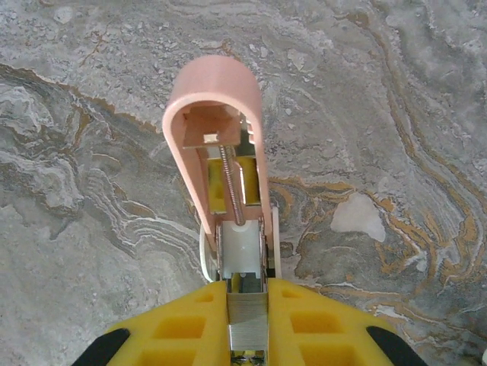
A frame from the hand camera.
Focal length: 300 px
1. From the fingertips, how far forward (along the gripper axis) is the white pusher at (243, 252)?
1.0 cm
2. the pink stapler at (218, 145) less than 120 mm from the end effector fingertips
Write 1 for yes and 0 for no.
1
